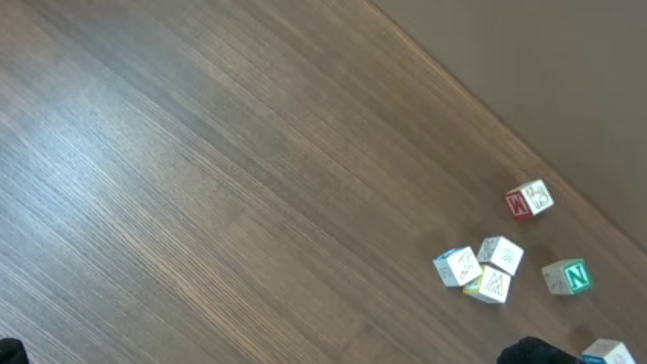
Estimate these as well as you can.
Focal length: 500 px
Q: Which is the closer of the two, the spot at pixel x=451, y=28 or the spot at pixel x=5, y=139?
A: The spot at pixel x=5, y=139.
Q: Need depth of the spot at pixel x=379, y=344 from the camera. No need to be exact.
A: Around 49 centimeters.
Q: Please estimate how far the spot at pixel x=5, y=139 lies from the spot at pixel x=337, y=177. No need to be exact.
A: Around 32 centimeters.
Q: Camera distance of the spot at pixel x=355, y=217? No need to be exact.
A: Around 52 centimeters.
Q: How far back from the lens is the spot at pixel x=337, y=177? No need to be exact.
A: Around 52 centimeters.
Q: Estimate the true distance between the spot at pixel x=451, y=28 and the spot at pixel x=379, y=344. No need to be exact.
A: Around 34 centimeters.
Q: What's the as-the-crow-flies distance from the spot at pixel x=299, y=146 to the spot at pixel x=355, y=217? No need to be exact.
A: Around 9 centimeters.
Q: Taking 110 centimeters as the threshold, is the spot at pixel x=258, y=291 beyond it from the camera? Return a boolean.
A: False
